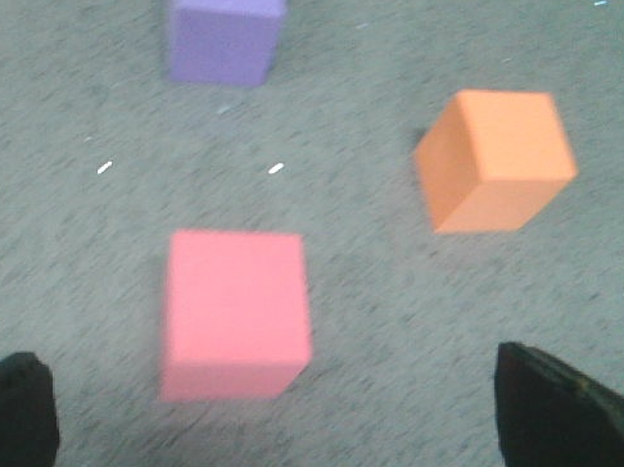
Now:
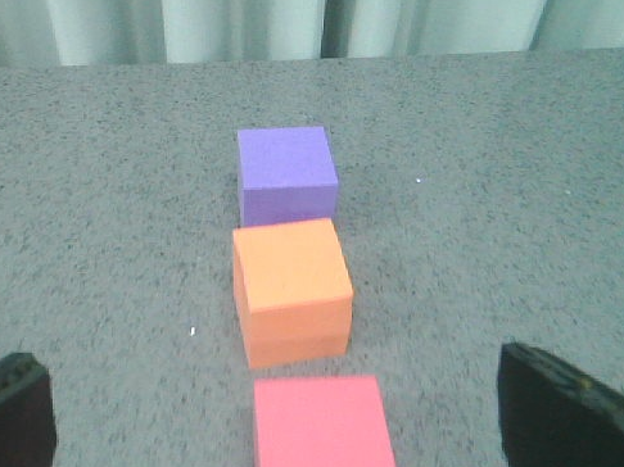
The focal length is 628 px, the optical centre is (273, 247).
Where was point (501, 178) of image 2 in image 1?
[448, 36]
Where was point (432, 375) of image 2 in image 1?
[348, 237]
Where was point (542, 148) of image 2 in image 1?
[495, 6]
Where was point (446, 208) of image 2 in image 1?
[388, 62]
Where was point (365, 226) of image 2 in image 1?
[302, 70]
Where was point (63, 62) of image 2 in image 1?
out of view
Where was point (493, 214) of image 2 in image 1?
[434, 75]
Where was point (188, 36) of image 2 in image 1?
out of view
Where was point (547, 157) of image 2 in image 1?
[498, 17]
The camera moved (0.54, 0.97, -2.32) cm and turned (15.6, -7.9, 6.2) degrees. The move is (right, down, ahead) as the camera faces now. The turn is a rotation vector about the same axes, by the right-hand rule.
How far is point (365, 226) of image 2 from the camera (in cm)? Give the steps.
Match in image 1: (302, 70)
Lens distortion: small
With the camera's turn undone = (302, 70) rotated by (-15.6, 7.9, -6.2) degrees = (378, 238)
Parallax in x = 378 − 365 = 13 px
Pixels from centre = 378 − 273 = 105 px
Depth = (focal length × move right − pixels from centre × move ahead) ÷ parallax = (628 × 0.54 − 105 × (-2.32)) ÷ 13 = (339.12 − (-243.6)) ÷ 13 = 582.72 ÷ 13 = 44.8 cm
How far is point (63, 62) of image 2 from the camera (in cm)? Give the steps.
Match in image 1: out of view, so can't triangulate
Depth ≈ 58.0 cm
